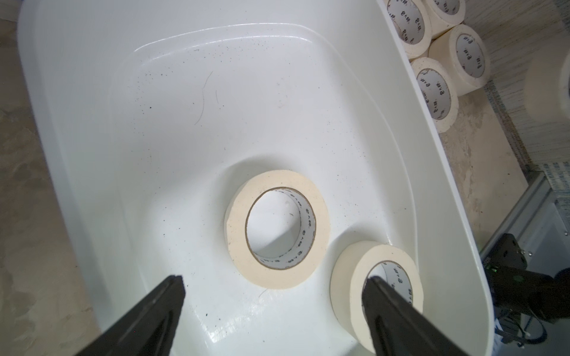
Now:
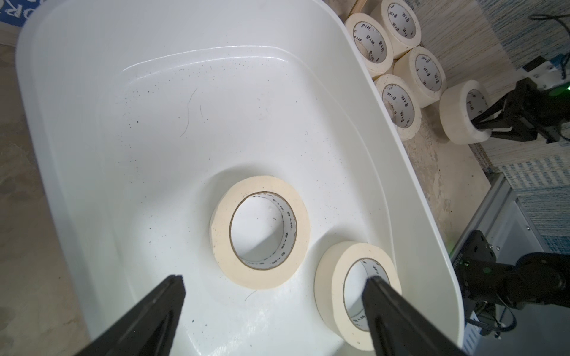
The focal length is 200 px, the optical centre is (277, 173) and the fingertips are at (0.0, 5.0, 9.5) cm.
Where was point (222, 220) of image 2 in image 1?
[238, 216]
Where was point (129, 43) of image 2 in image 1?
[140, 20]
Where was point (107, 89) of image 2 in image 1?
[118, 71]
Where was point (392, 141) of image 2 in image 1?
[427, 133]
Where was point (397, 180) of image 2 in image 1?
[430, 179]
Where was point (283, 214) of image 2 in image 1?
[301, 210]
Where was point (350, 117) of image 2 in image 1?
[379, 106]
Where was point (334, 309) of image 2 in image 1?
[352, 312]
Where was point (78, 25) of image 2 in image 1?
out of view
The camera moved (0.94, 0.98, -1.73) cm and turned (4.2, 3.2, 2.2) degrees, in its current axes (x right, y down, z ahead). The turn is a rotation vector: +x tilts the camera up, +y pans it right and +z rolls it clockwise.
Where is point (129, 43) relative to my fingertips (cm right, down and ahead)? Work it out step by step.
In image 1: (140, 20)
Lens distortion: small
With the camera's turn undone = (140, 20) rotated by (-4.2, -3.2, -2.2) degrees = (125, 42)
Disparity in x = 125 − 129 = -4 px, too small to triangulate
Depth by eye ≈ 18.9 cm
Right of the camera ≈ -14.0 cm
Down from the camera ≈ -11.5 cm
From the fingertips = (right, down, depth) − fingertips = (-14.0, -11.5, 18.9) − (0.0, 5.0, 9.5) = (-14.0, -16.5, 9.4) cm
Would the fingertips close on that exact spot? no
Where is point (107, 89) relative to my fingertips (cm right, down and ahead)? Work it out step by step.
In image 1: (118, 71)
Lens distortion: small
With the camera's turn undone = (118, 71) rotated by (-4.2, -3.2, -2.2) degrees = (101, 91)
Disparity in x = 101 − 107 = -6 px, too small to triangulate
Depth by eye ≈ 20.8 cm
Right of the camera ≈ -17.8 cm
Down from the camera ≈ -8.2 cm
From the fingertips = (right, down, depth) − fingertips = (-17.8, -8.2, 20.8) − (0.0, 5.0, 9.5) = (-17.8, -13.2, 11.3) cm
Would the fingertips close on that exact spot? no
